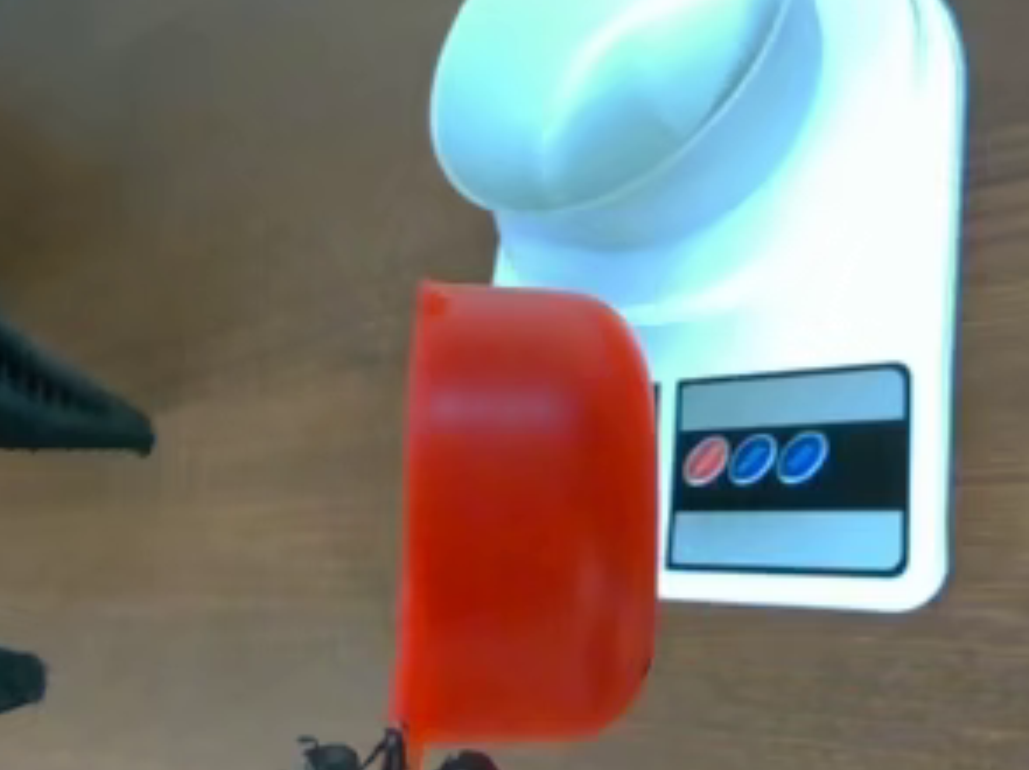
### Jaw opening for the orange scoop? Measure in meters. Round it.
0.02 metres

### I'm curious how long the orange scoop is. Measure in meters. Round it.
0.04 metres

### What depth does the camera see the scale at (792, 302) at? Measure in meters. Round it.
0.32 metres

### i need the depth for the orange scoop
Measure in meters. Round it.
0.09 metres

